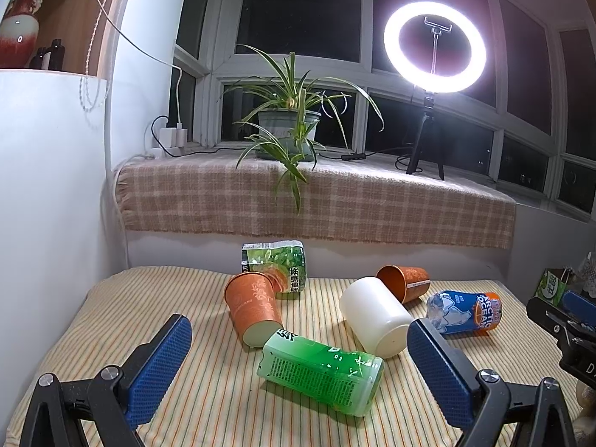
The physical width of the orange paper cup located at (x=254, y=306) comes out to 0.061 meters.
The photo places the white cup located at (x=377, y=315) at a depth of 0.288 meters.
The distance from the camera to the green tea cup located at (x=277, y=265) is 0.381 meters.
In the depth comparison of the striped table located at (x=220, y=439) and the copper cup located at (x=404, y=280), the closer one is the striped table.
